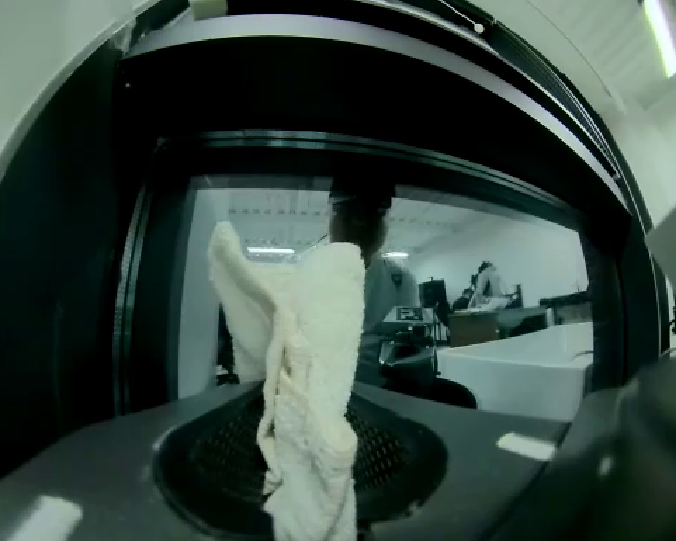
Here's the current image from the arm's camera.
Point 300,440 lies at roughly 6.6 cm from the camera.
The range from the camera to the cloth near 305,373 is 7.1 cm.
The distance between the lens and point 333,455 is 6.2 cm.
